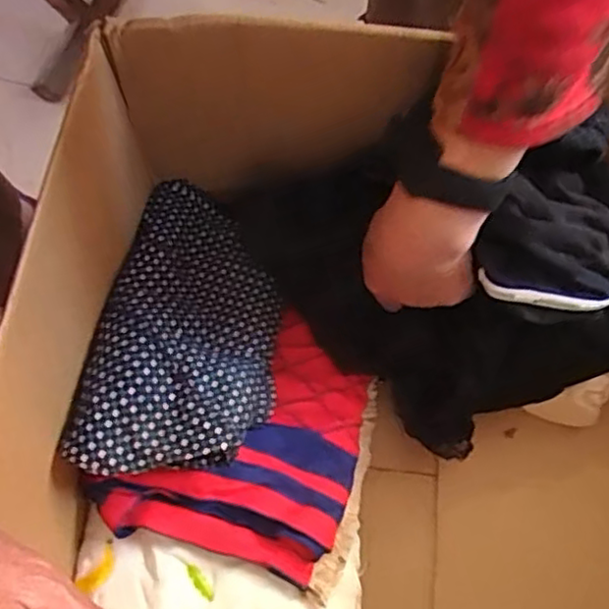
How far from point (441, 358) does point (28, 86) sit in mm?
551

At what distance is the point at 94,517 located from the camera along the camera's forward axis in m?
0.477

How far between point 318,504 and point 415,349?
0.135 metres

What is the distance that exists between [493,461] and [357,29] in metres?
0.378

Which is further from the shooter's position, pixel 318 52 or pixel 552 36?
pixel 318 52

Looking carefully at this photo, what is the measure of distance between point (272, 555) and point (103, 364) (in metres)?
0.177

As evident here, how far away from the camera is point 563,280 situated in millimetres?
402

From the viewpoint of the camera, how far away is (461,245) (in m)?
0.390

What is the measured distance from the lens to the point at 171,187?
52.7cm

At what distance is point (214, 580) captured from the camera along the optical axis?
456 millimetres

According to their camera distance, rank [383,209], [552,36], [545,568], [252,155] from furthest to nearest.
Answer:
1. [545,568]
2. [252,155]
3. [383,209]
4. [552,36]

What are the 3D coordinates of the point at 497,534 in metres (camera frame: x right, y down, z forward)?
(0.164, 0.196, 0.560)

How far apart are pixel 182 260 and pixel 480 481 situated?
0.317 metres

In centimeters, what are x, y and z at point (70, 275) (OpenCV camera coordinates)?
(-14.2, -1.8, 40.0)

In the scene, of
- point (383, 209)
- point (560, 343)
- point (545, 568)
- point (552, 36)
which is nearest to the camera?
point (552, 36)

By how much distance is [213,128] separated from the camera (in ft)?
1.538

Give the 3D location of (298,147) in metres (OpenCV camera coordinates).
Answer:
(-0.005, -0.113, 0.476)

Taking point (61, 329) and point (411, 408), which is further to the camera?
point (411, 408)

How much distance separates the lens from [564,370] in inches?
17.66

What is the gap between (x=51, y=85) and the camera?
2.285 ft

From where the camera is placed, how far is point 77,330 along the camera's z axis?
424 mm

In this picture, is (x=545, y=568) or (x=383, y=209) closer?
(x=383, y=209)

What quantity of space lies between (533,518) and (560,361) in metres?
0.188
